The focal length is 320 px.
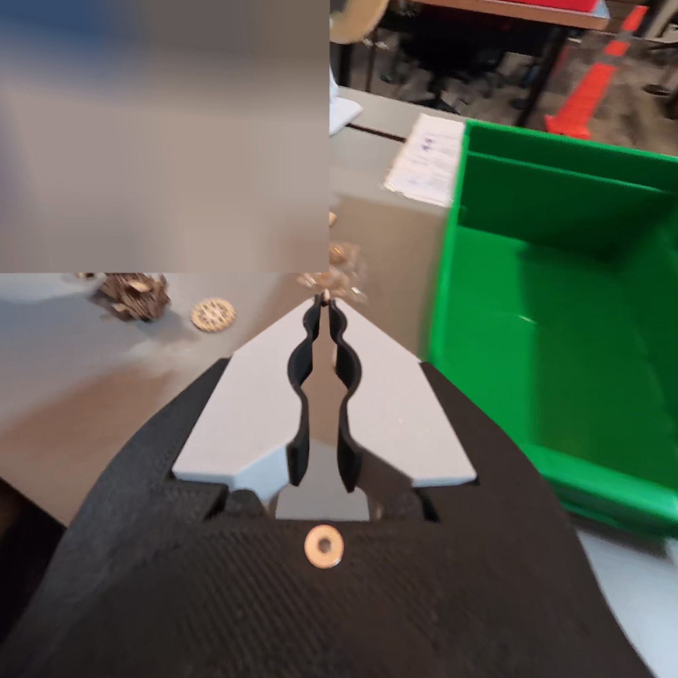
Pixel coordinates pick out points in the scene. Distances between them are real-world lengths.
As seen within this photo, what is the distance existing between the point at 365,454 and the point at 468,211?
1.157ft

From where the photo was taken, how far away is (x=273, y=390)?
0.08 metres

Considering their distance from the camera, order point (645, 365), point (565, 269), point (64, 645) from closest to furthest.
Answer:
point (64, 645) → point (645, 365) → point (565, 269)

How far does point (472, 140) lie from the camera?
0.30 meters

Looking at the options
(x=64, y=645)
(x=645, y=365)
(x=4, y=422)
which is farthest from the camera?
(x=645, y=365)

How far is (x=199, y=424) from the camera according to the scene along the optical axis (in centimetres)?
7.4

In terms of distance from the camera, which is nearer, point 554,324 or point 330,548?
point 330,548

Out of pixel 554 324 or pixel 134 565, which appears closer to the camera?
pixel 134 565

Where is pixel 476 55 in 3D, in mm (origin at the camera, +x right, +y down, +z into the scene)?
(755, -1565, 1725)

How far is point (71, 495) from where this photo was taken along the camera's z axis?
0.583ft

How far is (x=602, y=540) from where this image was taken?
0.640ft

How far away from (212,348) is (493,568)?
0.755 feet

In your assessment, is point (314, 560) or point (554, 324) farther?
point (554, 324)

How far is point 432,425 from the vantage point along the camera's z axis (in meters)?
0.08

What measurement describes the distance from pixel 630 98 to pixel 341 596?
485.9 cm

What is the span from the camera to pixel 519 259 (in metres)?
0.34

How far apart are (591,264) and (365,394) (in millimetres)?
380

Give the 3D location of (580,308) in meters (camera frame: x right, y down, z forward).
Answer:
(0.225, -0.029, 0.305)

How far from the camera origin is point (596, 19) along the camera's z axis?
1096 millimetres

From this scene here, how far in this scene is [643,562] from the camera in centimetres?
19.0

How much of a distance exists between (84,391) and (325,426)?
0.17m

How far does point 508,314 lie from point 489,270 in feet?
0.19

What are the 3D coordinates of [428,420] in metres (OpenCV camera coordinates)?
(0.021, 0.019, 0.077)
